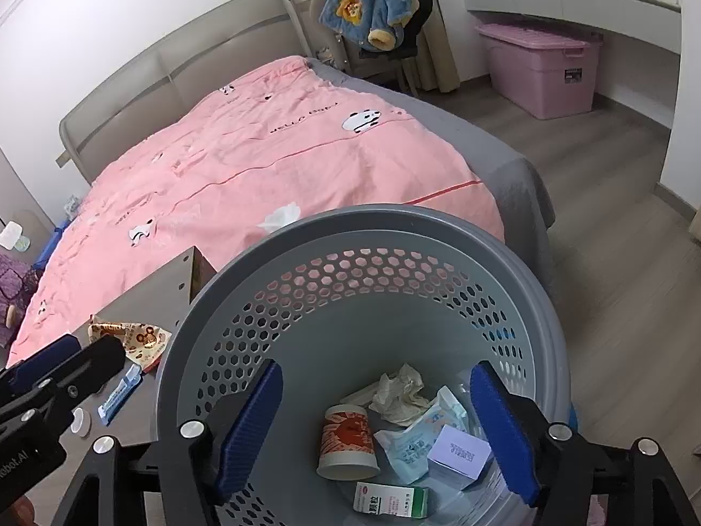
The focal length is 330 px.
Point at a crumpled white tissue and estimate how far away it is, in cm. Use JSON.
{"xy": [401, 394], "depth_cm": 36.7}
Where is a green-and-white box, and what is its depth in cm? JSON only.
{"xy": [390, 501], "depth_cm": 30.5}
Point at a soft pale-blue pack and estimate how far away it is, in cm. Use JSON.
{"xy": [420, 439], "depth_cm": 33.5}
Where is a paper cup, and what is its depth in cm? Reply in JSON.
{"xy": [347, 439], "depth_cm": 33.3}
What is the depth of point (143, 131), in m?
1.650
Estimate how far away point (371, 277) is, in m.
0.292
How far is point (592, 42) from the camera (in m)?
1.070
